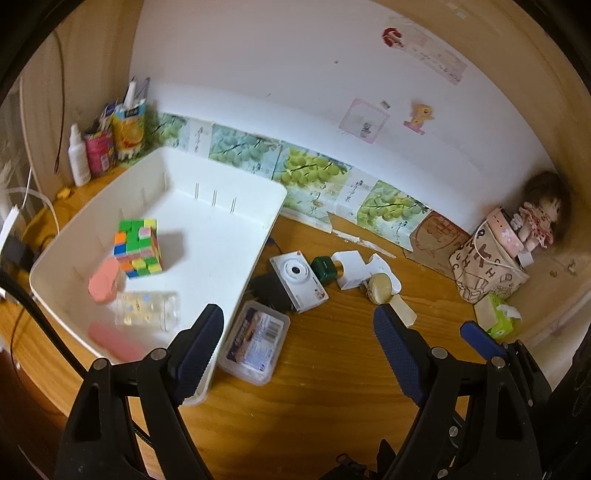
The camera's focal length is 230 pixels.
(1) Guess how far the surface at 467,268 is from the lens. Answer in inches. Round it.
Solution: Somewhere near 18 in.
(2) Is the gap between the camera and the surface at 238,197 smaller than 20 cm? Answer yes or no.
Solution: No.
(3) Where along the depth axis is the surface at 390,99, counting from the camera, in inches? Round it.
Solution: The surface at 390,99 sits about 13 in away.
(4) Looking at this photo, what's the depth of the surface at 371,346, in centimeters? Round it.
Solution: Estimated at 30 cm.
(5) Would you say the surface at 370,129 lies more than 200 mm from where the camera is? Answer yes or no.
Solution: Yes.
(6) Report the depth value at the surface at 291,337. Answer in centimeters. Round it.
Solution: It's 28 cm away.
